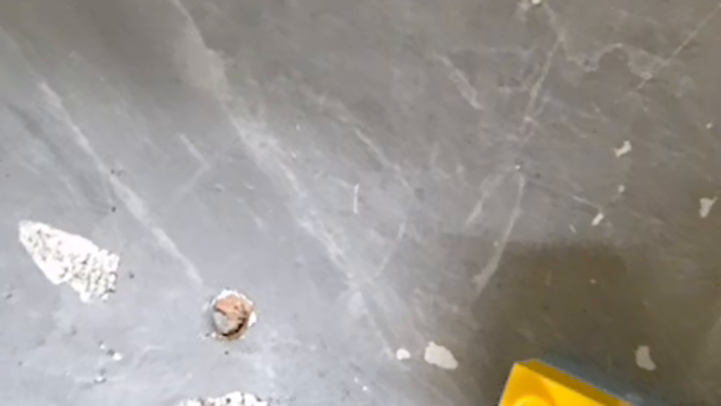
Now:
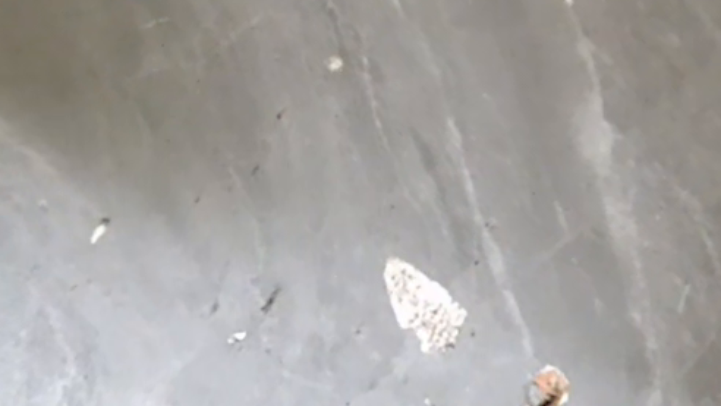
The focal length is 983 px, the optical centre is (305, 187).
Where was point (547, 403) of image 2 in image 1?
[237, 327]
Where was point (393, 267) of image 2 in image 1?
[27, 230]
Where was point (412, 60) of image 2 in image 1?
out of view
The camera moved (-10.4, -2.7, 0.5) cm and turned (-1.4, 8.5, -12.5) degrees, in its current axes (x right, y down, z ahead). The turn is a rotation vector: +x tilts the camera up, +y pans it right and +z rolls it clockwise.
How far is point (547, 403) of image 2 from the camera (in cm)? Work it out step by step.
In image 1: (237, 327)
Lens distortion: small, but non-square pixels can throw off triangulation
Depth by eye ≈ 20.9 cm
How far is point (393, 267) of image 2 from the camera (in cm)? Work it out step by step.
In image 1: (27, 230)
Lens distortion: small
With the camera's turn undone = (27, 230) rotated by (1.4, -8.5, 12.5) degrees = (-138, 127)
Parallax in x = -138 - 393 = -531 px
Pixels from centre = -138 - 305 = -443 px
Depth = (focal length · move right - pixels from centre · move ahead) / parallax = (983 · (-10.4) - (-443) · 0.5) / (-531) = (-10223.2 - (-221.5)) / (-531) = -10001.7 / (-531) = 18.8 cm
